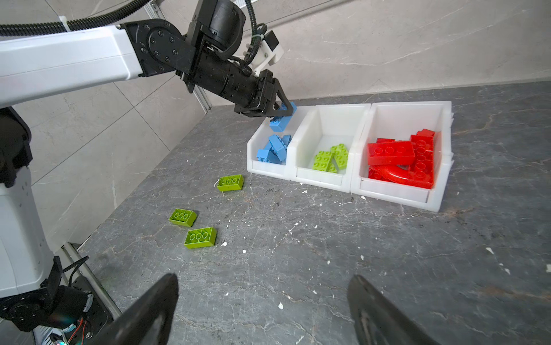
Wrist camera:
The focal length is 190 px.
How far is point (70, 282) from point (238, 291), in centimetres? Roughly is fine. 45
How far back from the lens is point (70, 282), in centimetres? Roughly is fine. 46
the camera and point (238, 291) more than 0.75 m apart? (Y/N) N
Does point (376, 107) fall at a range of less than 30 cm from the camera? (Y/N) N
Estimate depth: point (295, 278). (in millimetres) 311
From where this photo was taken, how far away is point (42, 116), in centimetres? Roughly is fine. 55
